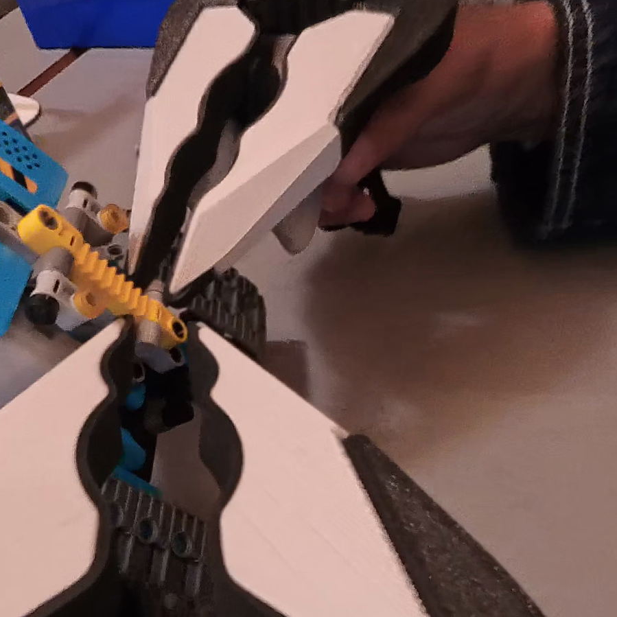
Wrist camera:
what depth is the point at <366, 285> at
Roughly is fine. 30 centimetres.
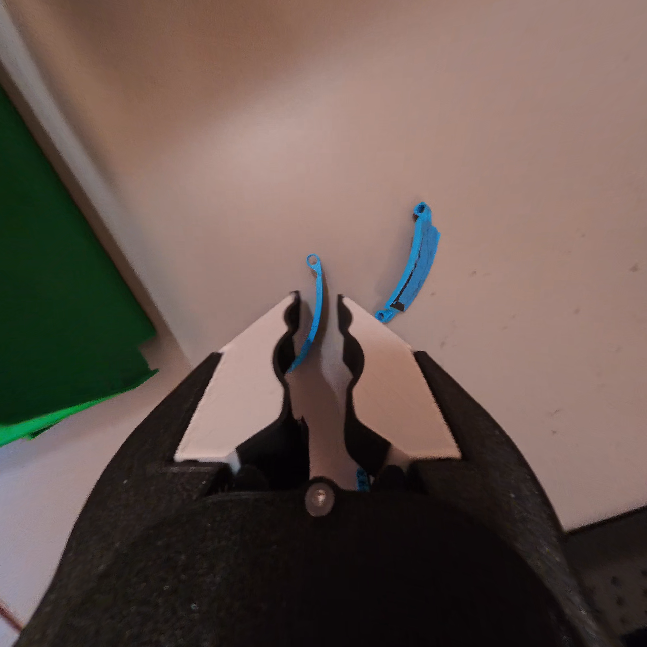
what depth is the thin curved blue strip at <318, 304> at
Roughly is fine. 16 centimetres.
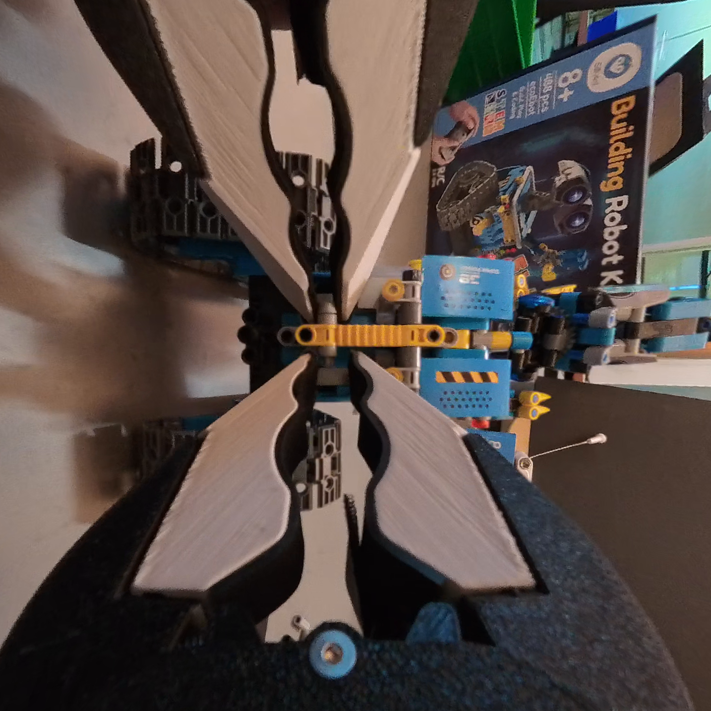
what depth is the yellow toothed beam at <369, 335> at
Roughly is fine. 15 centimetres.
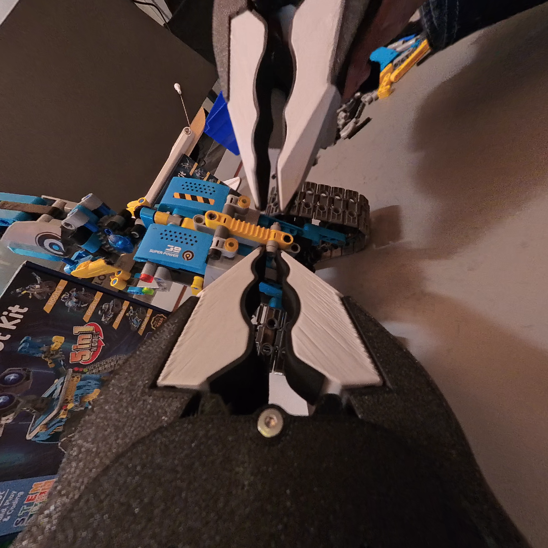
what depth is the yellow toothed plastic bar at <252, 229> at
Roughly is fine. 14 centimetres.
